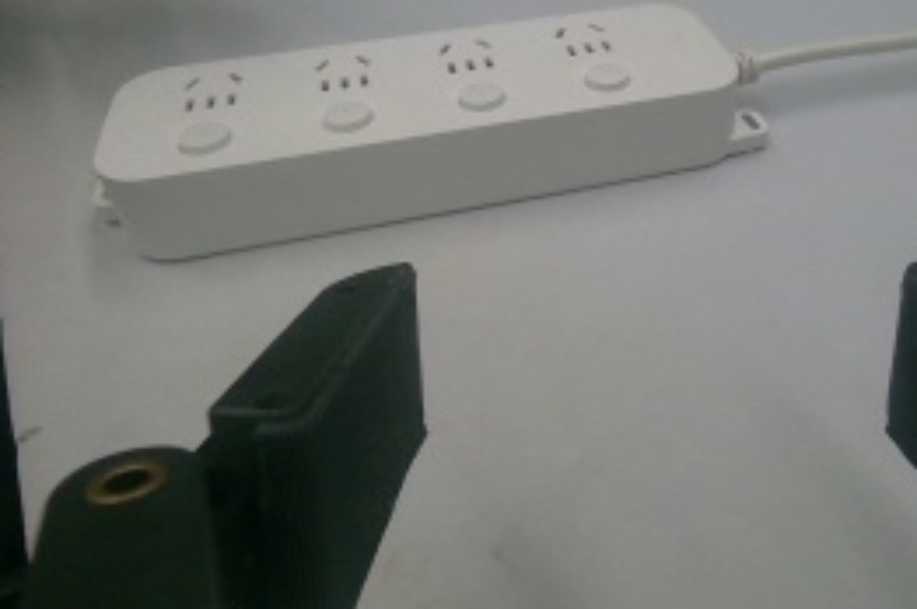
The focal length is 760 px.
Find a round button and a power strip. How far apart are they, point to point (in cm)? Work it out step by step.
Round button: at (204, 134), depth ≈ 22.8 cm
Power strip: at (274, 148), depth ≈ 22.5 cm
Difference across the image ≈ 2.3 cm
Depth difference = 22.8 − 22.5 = 0.3 cm
Total distance = √(difference across the image² + depth difference²) = √(2.3² + 0.3²) = 2.3 cm
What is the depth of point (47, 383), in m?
0.201
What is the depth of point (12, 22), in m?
0.354
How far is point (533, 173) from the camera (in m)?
0.250
